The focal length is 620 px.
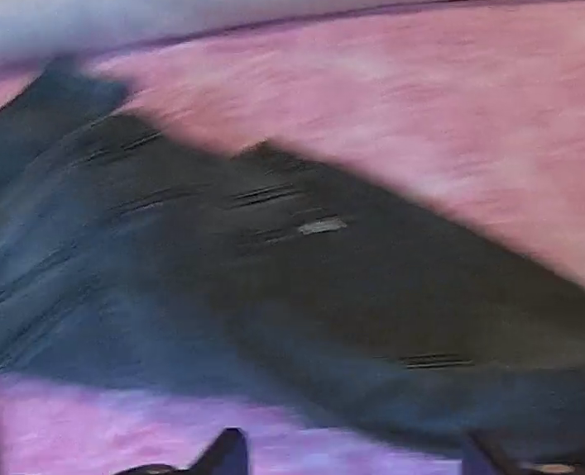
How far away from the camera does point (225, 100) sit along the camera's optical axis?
0.559m

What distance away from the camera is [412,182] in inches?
17.73

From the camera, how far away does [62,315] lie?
357 millimetres

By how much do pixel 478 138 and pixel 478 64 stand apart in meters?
0.110

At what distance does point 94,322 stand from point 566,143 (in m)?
0.374

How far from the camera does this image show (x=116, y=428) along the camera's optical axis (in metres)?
0.353

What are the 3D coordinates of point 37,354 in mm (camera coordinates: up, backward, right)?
(-70, -362, -163)

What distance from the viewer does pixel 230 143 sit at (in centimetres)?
51.9

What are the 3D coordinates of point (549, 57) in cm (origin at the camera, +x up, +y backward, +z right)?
(17.8, -53.4, 23.9)

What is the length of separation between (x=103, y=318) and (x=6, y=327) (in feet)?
0.261

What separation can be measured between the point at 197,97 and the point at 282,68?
8.5 cm

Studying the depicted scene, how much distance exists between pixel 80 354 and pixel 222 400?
9.3 centimetres

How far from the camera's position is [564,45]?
54.5 cm

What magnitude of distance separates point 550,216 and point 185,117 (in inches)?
12.95

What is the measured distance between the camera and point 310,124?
0.515 m

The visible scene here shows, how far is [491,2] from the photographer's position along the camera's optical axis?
0.609 m

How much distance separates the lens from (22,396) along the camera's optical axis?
381 mm

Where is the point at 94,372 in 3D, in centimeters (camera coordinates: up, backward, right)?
(-7.9, -35.6, -12.2)
